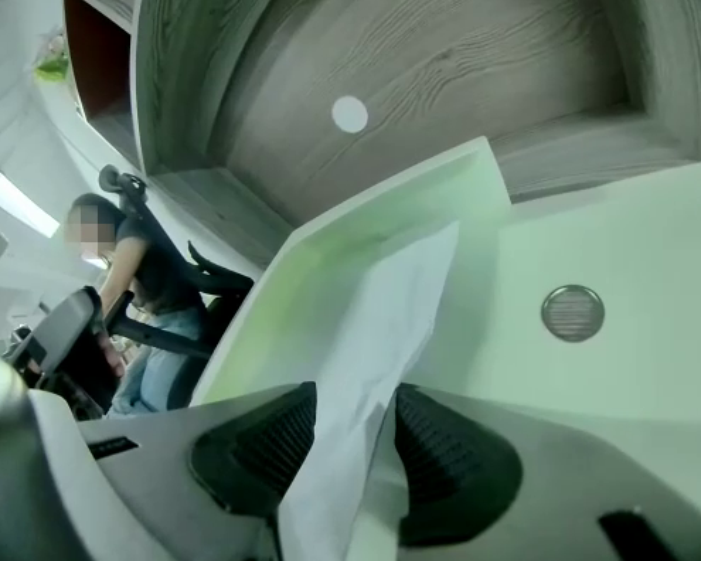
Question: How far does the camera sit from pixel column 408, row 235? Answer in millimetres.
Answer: It's roughly 167 mm from the lens.

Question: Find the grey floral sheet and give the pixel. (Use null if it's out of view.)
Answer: null

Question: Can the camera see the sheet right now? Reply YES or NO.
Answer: YES

